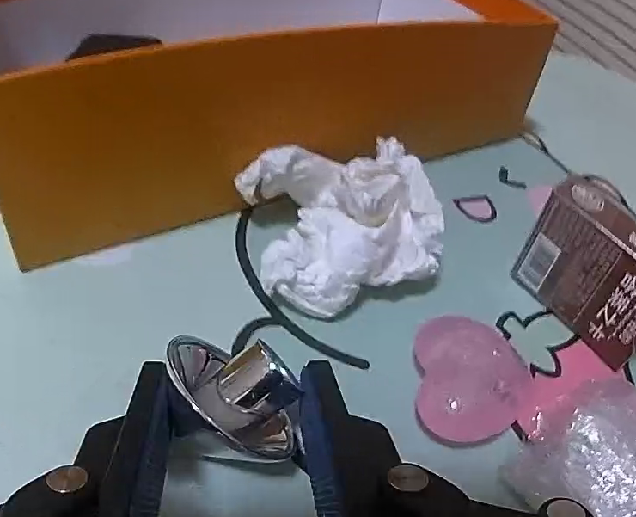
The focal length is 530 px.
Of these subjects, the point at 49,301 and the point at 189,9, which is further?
the point at 189,9

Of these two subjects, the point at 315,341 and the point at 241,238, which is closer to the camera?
the point at 315,341

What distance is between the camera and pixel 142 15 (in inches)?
8.78

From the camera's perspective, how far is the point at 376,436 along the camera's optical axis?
0.092 m

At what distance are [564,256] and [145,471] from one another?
13.6 cm

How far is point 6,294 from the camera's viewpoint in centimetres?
13.6

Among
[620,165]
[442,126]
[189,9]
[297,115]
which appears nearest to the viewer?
[297,115]

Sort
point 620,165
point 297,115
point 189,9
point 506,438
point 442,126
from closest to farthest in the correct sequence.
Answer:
point 506,438 < point 297,115 < point 442,126 < point 189,9 < point 620,165

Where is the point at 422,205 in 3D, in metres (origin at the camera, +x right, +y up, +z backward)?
(0.032, 0.016, -0.160)

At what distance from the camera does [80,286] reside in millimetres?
144

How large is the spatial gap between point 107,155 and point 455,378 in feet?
0.354

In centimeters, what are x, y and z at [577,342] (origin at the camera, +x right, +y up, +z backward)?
(8.8, -2.8, -16.3)

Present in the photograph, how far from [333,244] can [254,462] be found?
0.062 m

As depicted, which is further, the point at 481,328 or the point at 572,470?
the point at 481,328

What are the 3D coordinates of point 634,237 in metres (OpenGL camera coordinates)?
(0.098, 0.005, -0.143)

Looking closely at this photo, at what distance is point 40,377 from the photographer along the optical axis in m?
0.121

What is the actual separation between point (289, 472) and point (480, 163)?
0.541ft

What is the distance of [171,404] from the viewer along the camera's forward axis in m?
0.106

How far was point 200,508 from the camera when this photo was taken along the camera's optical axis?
0.108m

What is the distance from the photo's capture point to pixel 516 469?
0.120m

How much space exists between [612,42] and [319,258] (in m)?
0.714

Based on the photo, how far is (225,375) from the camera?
11.1cm

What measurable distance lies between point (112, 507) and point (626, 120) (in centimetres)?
37.0
